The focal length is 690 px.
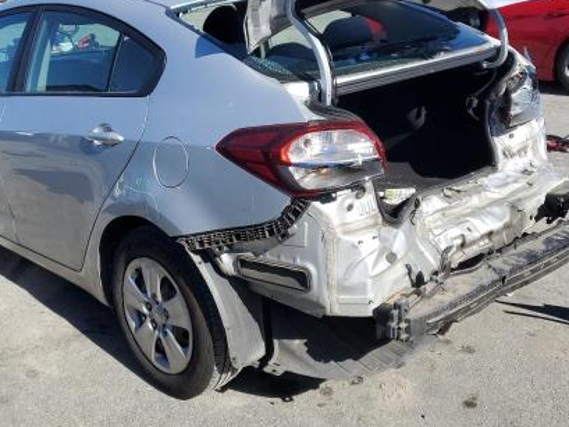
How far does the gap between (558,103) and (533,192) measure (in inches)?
208

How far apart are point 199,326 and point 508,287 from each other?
1182mm

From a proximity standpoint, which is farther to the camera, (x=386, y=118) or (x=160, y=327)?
(x=386, y=118)

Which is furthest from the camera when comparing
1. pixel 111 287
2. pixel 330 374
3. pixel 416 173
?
pixel 416 173

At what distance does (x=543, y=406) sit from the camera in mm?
2906

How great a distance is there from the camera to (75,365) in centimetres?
322

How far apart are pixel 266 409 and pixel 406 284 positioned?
2.88ft

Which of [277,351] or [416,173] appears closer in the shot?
[277,351]

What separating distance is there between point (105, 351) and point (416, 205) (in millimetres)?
1665

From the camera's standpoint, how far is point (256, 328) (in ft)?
8.62

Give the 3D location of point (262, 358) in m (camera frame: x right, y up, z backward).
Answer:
(-0.09, -0.56, -2.72)

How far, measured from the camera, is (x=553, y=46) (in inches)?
323

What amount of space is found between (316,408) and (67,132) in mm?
1575

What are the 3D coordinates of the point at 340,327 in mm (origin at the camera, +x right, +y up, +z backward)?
(201, -417, -2602)

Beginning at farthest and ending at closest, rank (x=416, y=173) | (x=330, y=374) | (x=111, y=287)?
(x=416, y=173) > (x=111, y=287) > (x=330, y=374)

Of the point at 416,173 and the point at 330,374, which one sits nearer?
the point at 330,374

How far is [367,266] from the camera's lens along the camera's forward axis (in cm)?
232

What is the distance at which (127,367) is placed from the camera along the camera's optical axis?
126 inches

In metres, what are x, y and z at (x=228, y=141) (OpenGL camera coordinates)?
(-0.19, 0.25, -2.38)

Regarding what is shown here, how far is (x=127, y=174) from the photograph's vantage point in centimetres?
270

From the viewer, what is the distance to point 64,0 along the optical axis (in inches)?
128

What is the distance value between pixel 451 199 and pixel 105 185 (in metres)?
1.43

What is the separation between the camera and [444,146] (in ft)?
12.1
